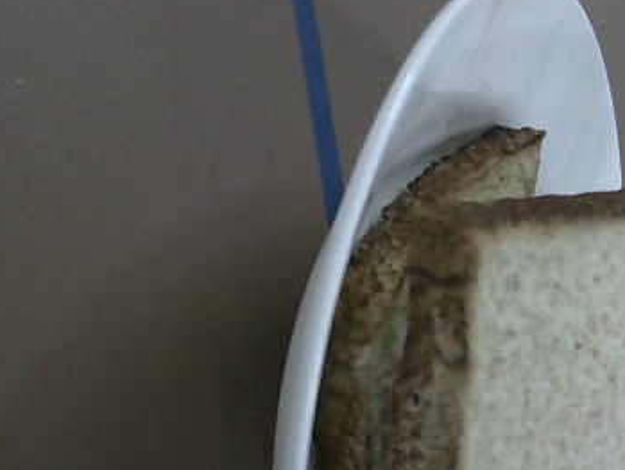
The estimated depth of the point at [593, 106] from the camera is 0.259 m.
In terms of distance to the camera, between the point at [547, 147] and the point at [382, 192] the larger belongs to the point at [547, 147].
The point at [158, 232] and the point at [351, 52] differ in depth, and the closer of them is the point at [158, 232].
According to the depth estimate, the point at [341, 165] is 0.274 m from the camera.
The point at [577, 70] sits 0.248 m from the camera.
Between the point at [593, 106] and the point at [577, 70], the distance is 0.016 m.
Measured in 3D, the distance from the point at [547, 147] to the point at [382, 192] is 0.081 m.
